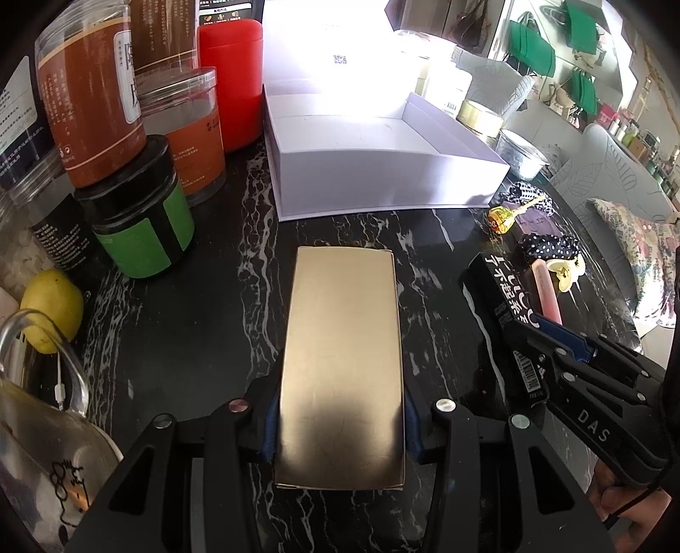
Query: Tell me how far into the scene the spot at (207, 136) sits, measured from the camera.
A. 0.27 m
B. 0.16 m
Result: B
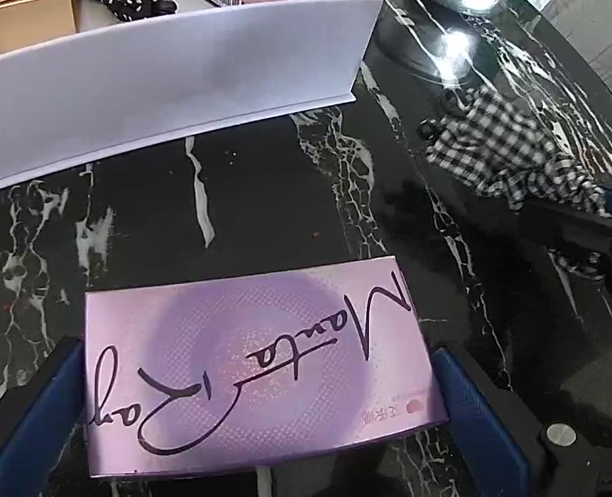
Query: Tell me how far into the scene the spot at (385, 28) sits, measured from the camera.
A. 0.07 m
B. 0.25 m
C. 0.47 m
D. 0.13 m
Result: B
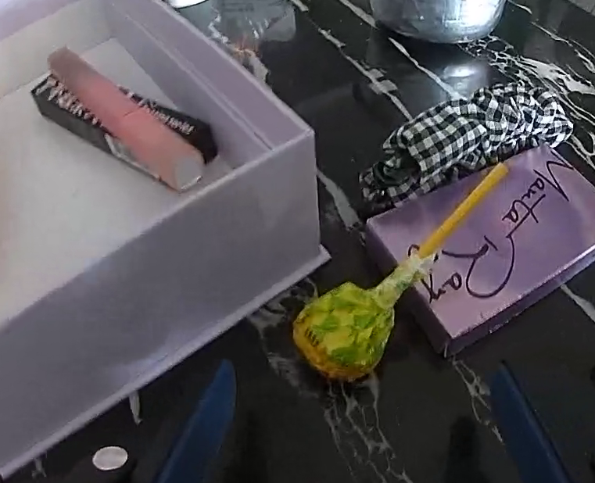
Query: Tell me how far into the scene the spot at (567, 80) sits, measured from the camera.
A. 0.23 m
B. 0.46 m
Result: A
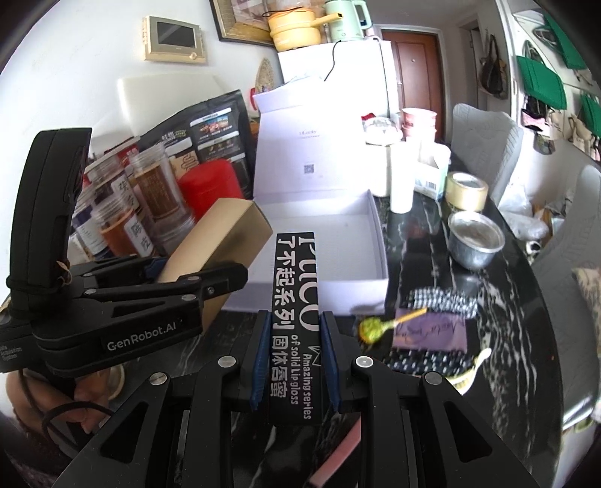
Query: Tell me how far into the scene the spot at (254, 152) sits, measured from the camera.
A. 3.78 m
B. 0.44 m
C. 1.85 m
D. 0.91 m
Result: B
